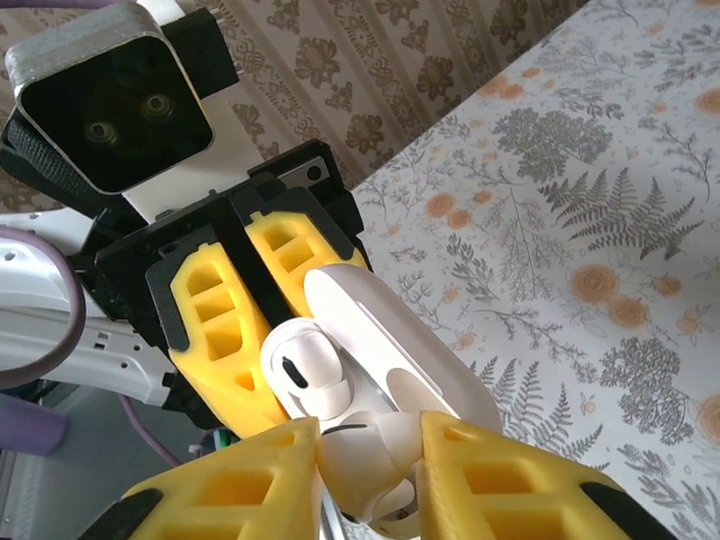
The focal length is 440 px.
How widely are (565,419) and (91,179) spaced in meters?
0.369

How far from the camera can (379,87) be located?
67.3 centimetres

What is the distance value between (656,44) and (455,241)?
342 millimetres

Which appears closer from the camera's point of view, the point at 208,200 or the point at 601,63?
the point at 208,200

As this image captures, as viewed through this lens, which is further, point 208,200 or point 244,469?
point 208,200

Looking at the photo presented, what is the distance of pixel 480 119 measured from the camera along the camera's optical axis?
61.3 centimetres

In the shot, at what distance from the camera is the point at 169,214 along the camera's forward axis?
169 mm

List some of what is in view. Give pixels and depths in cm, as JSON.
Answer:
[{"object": "open case", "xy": [393, 339], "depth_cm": 9.2}]

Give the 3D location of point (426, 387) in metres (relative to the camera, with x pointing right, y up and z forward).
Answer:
(0.013, -0.024, 0.090)

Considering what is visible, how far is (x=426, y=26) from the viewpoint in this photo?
0.643 m

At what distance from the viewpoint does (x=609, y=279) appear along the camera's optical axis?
15.86 inches

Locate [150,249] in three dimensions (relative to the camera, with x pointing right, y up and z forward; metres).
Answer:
(-0.075, 0.007, 0.154)

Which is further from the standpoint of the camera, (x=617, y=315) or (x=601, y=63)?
(x=601, y=63)

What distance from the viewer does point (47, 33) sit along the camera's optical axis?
0.391 feet

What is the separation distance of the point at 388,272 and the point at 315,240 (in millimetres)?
412

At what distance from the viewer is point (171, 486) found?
0.064 meters

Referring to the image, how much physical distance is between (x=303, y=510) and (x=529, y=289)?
41.2 centimetres

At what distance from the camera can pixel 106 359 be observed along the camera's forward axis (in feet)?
1.235
